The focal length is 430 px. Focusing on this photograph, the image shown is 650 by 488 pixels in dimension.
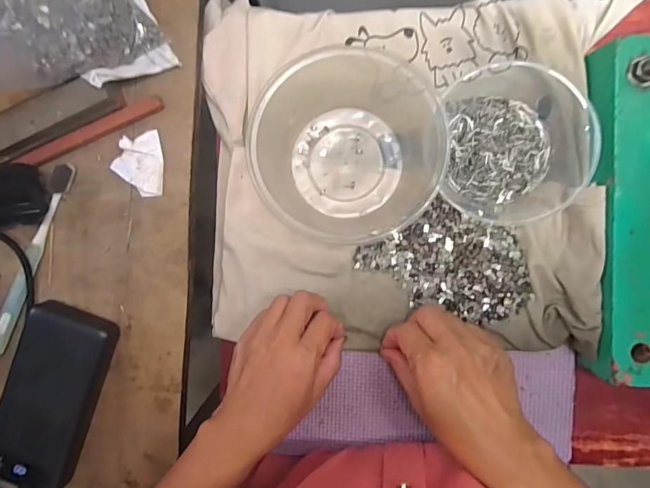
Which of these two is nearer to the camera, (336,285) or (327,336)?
(327,336)

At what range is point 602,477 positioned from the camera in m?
1.14

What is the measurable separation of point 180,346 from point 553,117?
37.0 cm

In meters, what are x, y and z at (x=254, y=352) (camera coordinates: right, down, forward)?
(-0.055, 0.084, 0.336)

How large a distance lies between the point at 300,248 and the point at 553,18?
285 millimetres

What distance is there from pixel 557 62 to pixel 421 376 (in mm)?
273

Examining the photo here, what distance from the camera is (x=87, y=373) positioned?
0.35m

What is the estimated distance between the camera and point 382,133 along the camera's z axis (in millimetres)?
381

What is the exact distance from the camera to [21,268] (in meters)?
0.36

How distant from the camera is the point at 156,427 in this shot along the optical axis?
0.38m

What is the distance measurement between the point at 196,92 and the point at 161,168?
71mm

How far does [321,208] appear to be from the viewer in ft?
1.26

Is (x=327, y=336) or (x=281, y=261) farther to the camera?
(x=281, y=261)

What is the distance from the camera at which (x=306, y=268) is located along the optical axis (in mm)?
383

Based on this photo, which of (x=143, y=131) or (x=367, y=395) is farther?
(x=367, y=395)

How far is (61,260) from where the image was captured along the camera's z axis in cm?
36.9

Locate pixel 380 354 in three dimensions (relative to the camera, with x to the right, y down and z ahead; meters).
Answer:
(0.049, 0.097, 0.385)

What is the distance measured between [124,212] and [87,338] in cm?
11.0

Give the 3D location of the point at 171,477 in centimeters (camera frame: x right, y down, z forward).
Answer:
(-11.7, 17.7, 32.7)

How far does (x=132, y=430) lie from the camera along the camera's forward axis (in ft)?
1.23

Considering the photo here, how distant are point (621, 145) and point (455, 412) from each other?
22.7cm
